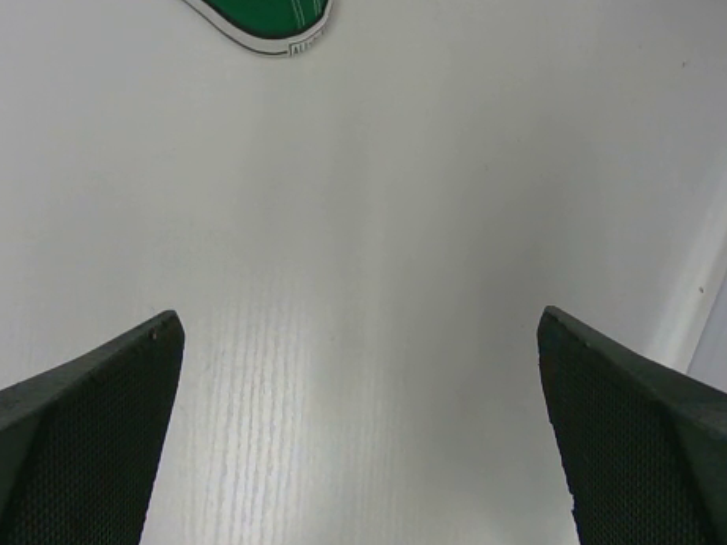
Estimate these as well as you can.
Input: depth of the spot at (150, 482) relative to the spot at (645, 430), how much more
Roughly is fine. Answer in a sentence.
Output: The extra depth of the spot at (150, 482) over the spot at (645, 430) is 0.04 m.
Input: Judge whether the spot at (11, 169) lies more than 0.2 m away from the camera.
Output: Yes.
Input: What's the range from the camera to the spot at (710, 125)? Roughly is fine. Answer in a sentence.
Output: The scene depth at the spot at (710, 125) is 0.36 m.
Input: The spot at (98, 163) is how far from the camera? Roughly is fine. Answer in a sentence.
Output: The distance between the lens and the spot at (98, 163) is 0.35 m.
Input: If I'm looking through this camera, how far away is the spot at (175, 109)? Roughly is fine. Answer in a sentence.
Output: The range from the camera to the spot at (175, 109) is 0.36 m.
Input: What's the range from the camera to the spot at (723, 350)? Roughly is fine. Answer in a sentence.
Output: The camera is separated from the spot at (723, 350) by 0.35 m.
